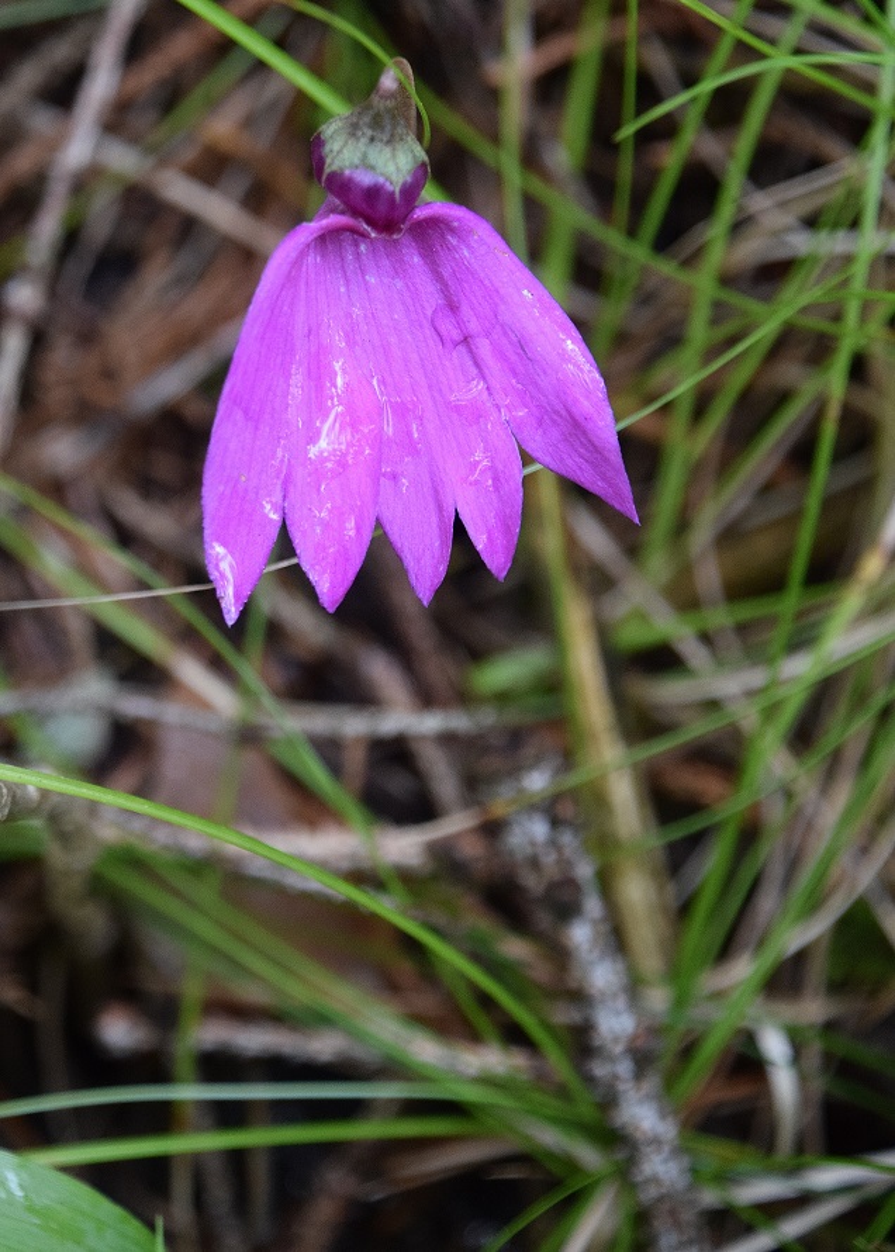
longest dimension the magenta petal at pixel x=254, y=435
No need to be exact.

About 3cm.

